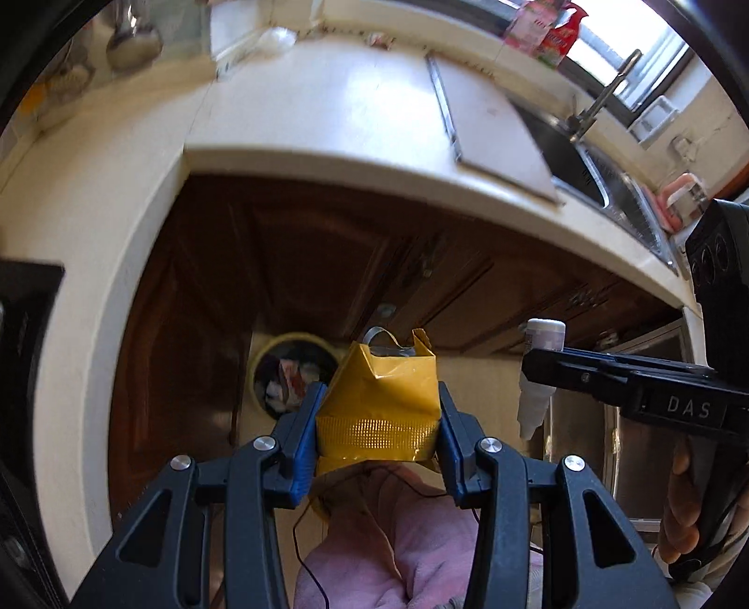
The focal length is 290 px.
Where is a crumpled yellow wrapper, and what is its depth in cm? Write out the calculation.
Pixel: (379, 403)
Endpoints: (326, 401), (439, 402)
Size in pixels = sqrt((439 - 326)^2 + (402 - 401)^2) = 113 px
Real size: about 3.8 cm
Depth = focal length * real size / size in pixels = 290 * 3.8 / 113 = 9.8 cm
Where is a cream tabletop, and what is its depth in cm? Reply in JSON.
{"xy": [337, 108], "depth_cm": 28.2}
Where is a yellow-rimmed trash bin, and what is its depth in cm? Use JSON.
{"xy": [293, 373], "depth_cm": 79.7}
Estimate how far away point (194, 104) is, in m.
0.247
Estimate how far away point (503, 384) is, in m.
1.040
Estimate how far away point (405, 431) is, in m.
0.090
